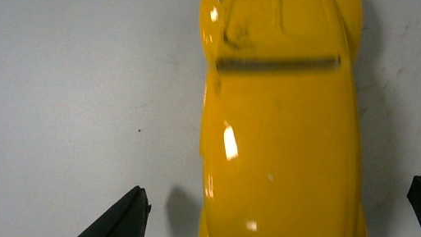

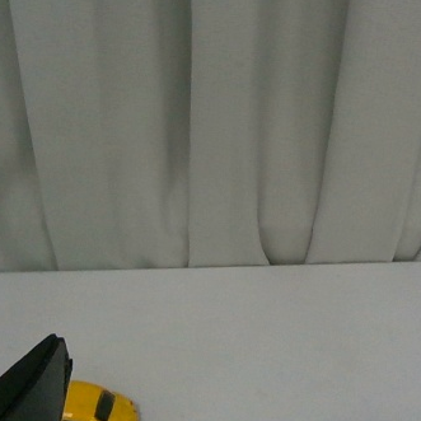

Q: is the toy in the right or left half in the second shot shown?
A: Left.
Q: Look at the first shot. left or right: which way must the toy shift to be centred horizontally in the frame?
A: Left.
